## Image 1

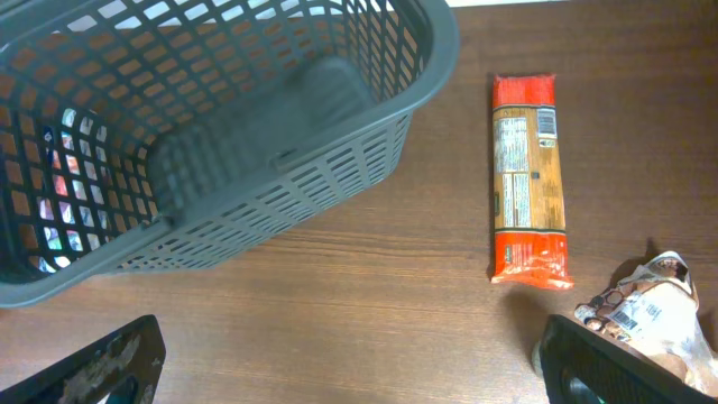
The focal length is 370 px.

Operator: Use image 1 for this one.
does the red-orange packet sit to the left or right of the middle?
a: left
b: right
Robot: b: right
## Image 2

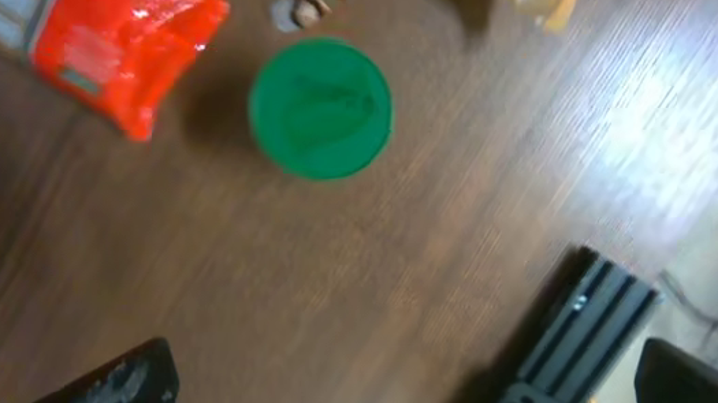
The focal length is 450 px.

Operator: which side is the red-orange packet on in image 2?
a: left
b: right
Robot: a: left
